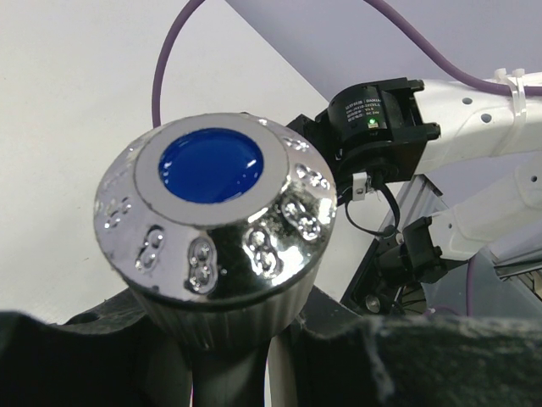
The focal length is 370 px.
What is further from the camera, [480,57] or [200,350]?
[480,57]

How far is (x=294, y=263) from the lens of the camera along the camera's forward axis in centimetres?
6.1

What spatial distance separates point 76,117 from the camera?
0.496 meters

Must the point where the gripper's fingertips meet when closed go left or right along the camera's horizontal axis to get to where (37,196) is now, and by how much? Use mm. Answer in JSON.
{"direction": "left", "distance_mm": 267}

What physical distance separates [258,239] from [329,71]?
0.825 metres

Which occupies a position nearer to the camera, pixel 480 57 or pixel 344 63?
pixel 480 57

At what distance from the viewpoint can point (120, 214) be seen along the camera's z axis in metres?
0.062

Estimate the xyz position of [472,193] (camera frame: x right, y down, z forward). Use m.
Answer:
(0.431, -0.021, 0.816)

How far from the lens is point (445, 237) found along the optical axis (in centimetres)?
52.0

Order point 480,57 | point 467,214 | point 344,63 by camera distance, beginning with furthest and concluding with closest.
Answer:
1. point 344,63
2. point 480,57
3. point 467,214

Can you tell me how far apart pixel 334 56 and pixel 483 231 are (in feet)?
1.595

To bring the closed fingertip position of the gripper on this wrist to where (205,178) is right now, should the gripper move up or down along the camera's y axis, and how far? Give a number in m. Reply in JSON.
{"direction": "up", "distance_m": 0.023}

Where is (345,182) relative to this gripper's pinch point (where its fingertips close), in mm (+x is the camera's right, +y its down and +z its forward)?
(78, -36, 167)

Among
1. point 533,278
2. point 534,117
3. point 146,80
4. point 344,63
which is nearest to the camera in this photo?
point 534,117

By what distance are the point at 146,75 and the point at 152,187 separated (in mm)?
596

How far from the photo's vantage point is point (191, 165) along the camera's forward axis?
68mm

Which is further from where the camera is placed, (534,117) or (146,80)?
(146,80)

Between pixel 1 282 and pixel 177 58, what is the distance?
456mm

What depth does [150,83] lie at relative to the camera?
58.9 centimetres

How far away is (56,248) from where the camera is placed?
0.409m

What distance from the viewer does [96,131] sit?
0.501 m

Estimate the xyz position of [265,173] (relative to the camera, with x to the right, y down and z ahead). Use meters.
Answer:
(-0.001, -0.005, 0.067)

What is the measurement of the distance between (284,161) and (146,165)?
0.026m

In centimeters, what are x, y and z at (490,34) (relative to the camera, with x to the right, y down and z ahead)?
(37.3, -28.7, 64.9)

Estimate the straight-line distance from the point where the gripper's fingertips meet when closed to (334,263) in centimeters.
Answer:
48.4

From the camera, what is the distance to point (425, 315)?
65.3cm

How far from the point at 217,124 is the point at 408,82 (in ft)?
0.906
